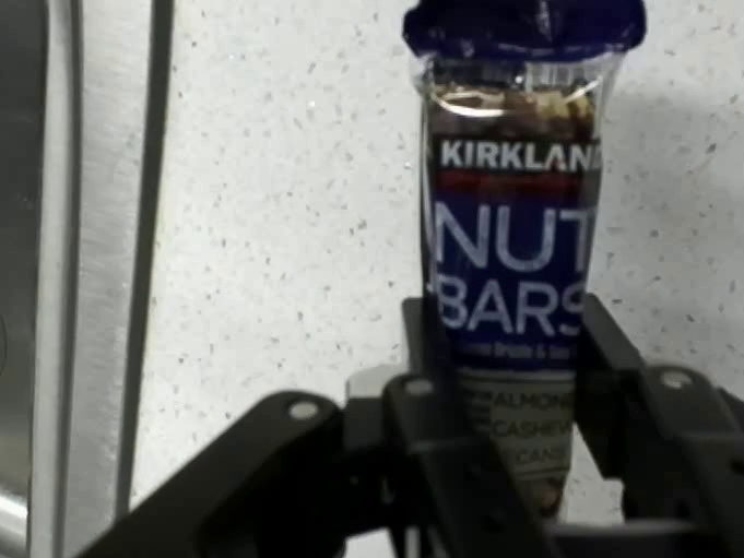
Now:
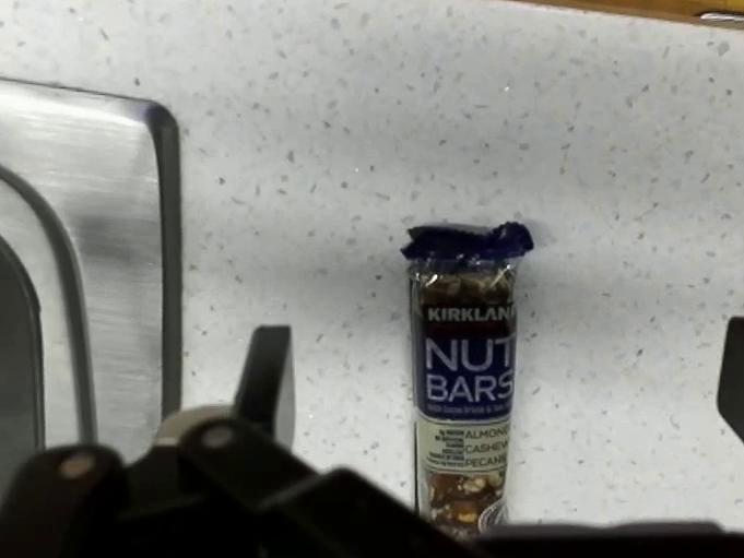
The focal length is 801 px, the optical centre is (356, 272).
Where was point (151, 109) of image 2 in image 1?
out of view
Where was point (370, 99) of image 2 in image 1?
out of view
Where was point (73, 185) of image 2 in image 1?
out of view
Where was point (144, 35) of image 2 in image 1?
out of view
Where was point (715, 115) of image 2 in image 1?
out of view
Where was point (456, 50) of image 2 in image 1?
out of view
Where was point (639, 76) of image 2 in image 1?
out of view
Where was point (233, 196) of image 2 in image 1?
out of view
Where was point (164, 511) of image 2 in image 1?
on the gripper
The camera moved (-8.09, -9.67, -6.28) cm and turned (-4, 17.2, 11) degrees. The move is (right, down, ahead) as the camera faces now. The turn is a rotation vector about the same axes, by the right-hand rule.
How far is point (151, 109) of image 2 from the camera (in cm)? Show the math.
Same point in image 1: out of view, so can't triangulate
Depth by eye ≈ 24.4 cm
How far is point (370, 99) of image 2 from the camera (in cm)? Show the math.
Same point in image 1: out of view, so can't triangulate
Depth by eye ≈ 24.9 cm
